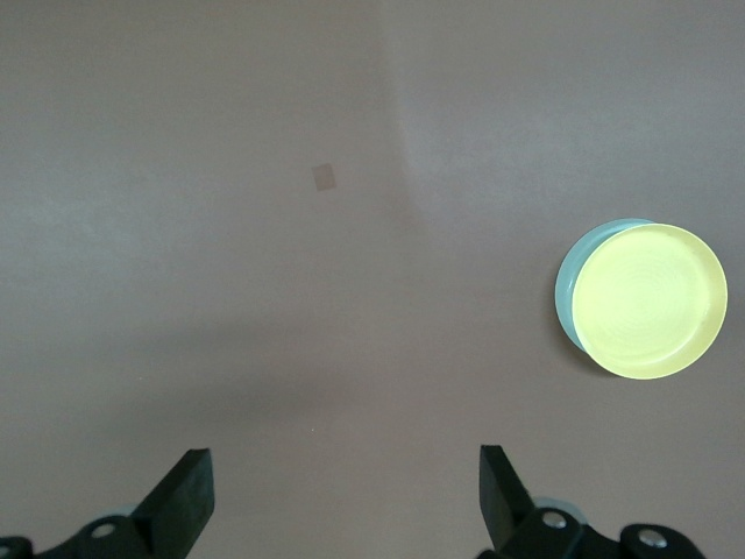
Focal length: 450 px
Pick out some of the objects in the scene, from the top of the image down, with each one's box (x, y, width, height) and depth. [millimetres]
- blue bowl: [555, 218, 98, 133]; 543 mm
- yellow plate: [573, 224, 155, 156]; 536 mm

